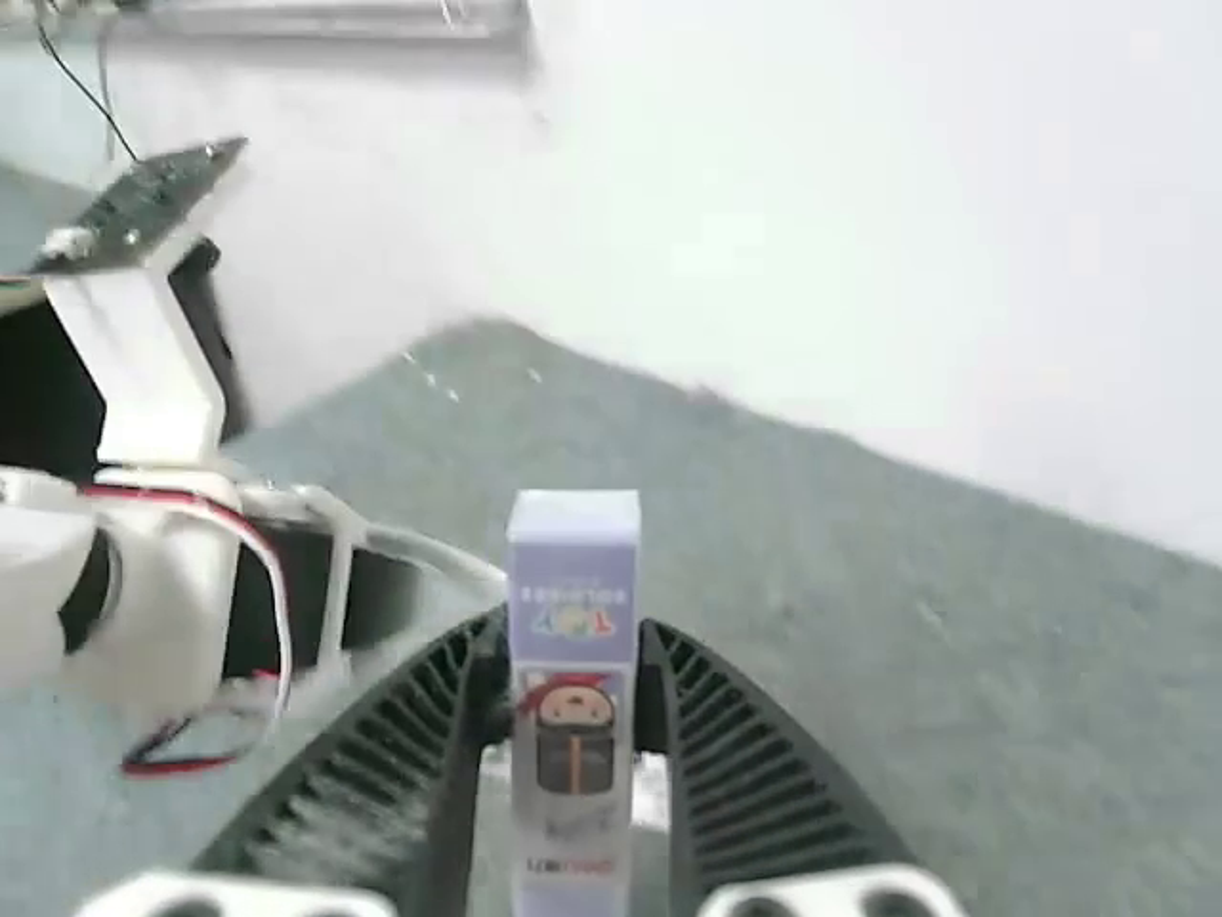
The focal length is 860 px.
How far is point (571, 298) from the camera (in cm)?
70.7
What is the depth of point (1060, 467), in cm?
50.4
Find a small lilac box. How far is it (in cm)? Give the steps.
Location: (573, 574)
Edge pixels: (512, 703), (632, 703)
Apparent size = 632 − 512 = 120 px
Real size ≈ 1.7 cm
Depth = focal length × real size / apparent size = 860 × 1.7 / 120 = 12.2 cm
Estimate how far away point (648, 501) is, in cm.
52.4
